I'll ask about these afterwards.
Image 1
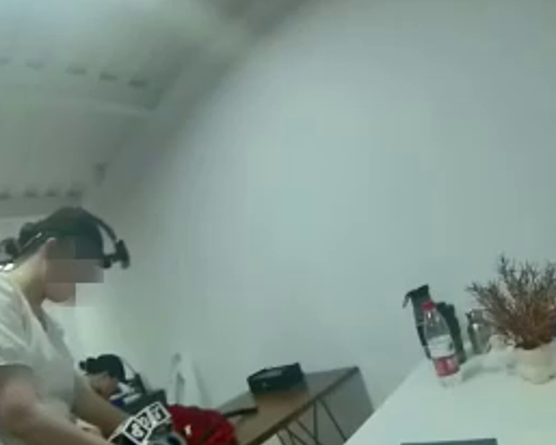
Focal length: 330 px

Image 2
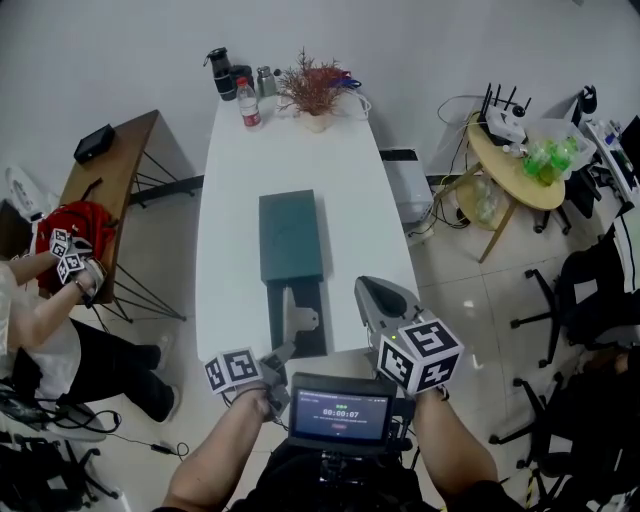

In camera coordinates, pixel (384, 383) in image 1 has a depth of one hundred thirty-seven centimetres.
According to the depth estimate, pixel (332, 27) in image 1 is one hundred sixty-six centimetres from the camera.
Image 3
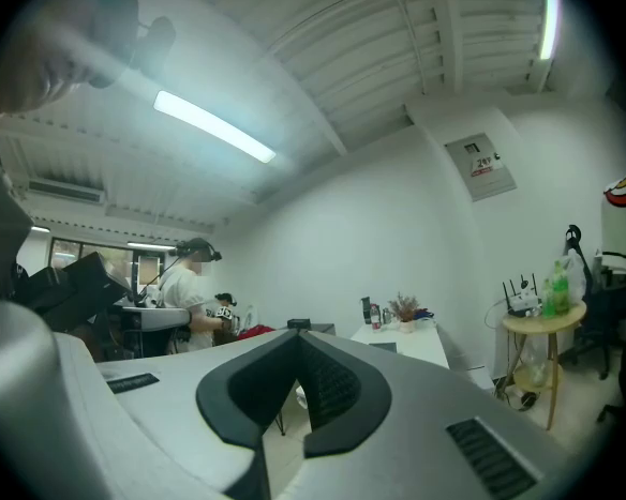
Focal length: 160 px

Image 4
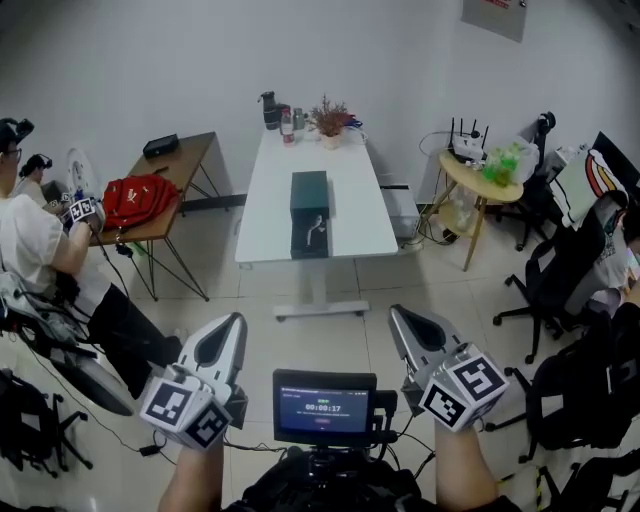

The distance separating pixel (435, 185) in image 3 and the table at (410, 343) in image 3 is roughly one hundred sixty-four centimetres.
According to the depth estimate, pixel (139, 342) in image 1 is three hundred eight centimetres from the camera.
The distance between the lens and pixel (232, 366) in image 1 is two hundred thirteen centimetres.
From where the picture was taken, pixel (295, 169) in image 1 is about one hundred seventy-seven centimetres away.
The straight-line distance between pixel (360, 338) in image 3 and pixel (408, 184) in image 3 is one hundred seventy-three centimetres.
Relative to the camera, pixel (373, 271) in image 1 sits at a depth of one hundred forty-three centimetres.
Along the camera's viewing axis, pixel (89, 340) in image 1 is four hundred eighteen centimetres out.
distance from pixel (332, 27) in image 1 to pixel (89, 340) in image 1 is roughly four hundred fifty centimetres
